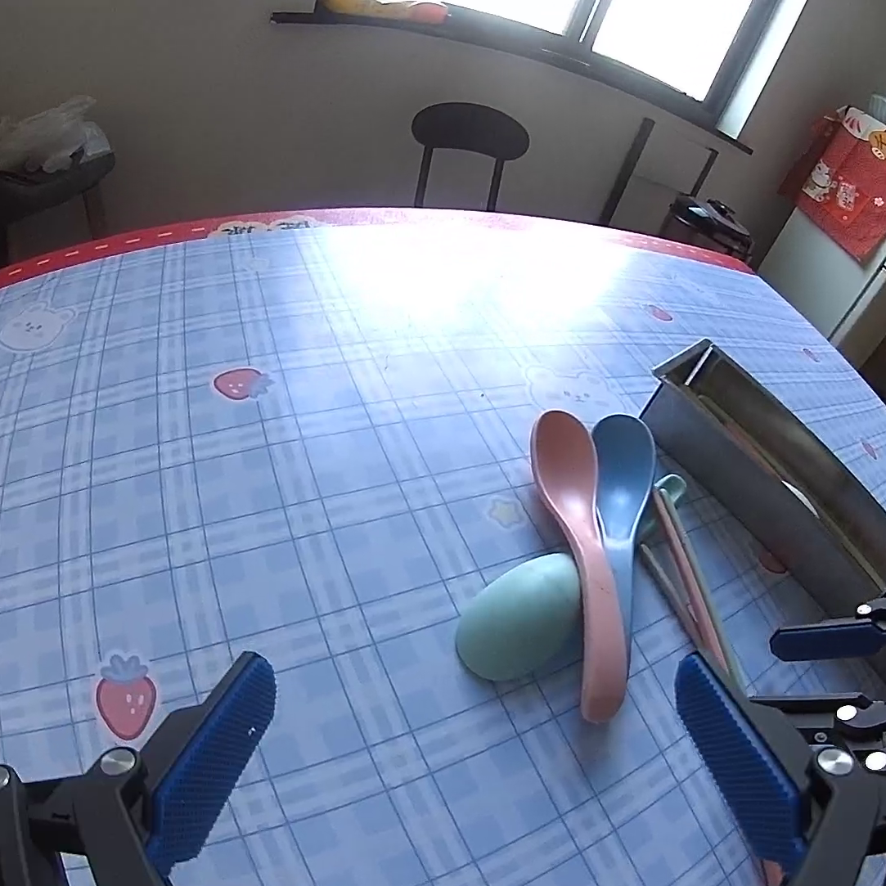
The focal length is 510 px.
Query: Which of the black stool at <470, 128> or the blue spoon at <621, 518> survives longer if the picture is cropped downward from its top?
Result: The blue spoon.
Query: Which way, rightward or leftward in the camera's view, must the blue spoon at <621, 518> be slid to knock into the black stool at <470, 128>?
Result: Leftward.
Query: Which of the green spoon at <519, 620> or the black stool at <470, 128> would a wiper moving upward from the image's bottom border reach sooner?
Result: The green spoon.
Query: Compared with the right side of the image, does the left side show more or less of the pink spoon at <580, 559>?
Result: Less.
Query: Sharing only one half of the picture, left or right, which half would mostly leave out the blue spoon at <621, 518>?
Result: Left.
